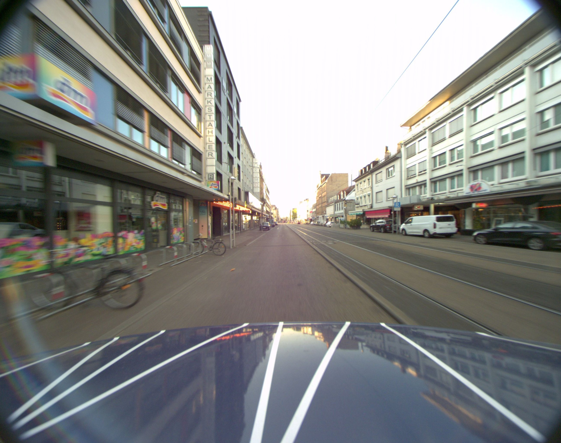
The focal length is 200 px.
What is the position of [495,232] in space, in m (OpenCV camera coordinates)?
(12.37, 0.53, 11.41)

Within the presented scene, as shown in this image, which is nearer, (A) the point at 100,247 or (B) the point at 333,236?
(A) the point at 100,247

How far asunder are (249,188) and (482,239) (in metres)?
33.4

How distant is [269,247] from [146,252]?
6.59 meters

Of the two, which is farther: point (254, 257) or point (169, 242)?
point (169, 242)

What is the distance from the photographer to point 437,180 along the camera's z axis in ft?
70.7

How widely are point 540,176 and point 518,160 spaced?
2.01m

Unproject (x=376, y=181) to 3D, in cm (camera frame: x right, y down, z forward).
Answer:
(1665, -745, 3464)

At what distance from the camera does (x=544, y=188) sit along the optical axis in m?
11.1

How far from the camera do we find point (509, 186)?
14645mm

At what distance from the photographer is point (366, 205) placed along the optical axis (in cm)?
3882

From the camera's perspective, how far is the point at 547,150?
1237cm

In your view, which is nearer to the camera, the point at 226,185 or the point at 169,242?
the point at 169,242

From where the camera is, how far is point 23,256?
16.4 ft

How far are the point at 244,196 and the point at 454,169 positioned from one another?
88.8ft

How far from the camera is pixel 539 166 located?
13.1 meters

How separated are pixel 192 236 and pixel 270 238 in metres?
7.29

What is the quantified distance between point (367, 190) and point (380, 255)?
32.9 metres

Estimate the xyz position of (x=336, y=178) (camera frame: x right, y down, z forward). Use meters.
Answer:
(20.50, -16.83, 74.36)

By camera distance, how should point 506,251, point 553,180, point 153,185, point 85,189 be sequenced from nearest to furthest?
point 85,189 → point 153,185 → point 506,251 → point 553,180

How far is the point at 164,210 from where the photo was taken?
35.7 feet

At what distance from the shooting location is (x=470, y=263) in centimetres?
699

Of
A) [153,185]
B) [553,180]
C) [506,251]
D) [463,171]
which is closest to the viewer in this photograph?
[153,185]
